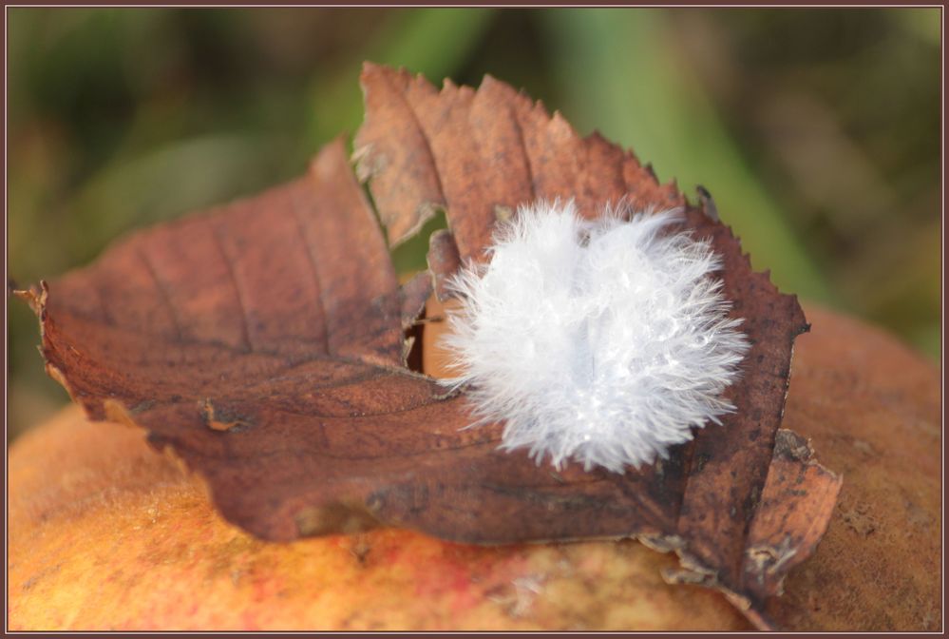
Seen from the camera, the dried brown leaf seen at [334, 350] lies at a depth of 9.9 cm.
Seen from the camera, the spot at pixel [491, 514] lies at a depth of 8.4 cm.
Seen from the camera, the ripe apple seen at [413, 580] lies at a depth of 8.4 cm.
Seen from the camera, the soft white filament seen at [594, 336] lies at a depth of 9.0 cm.
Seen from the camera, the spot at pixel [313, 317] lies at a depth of 10.2 cm.
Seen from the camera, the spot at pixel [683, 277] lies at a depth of 9.3 cm.
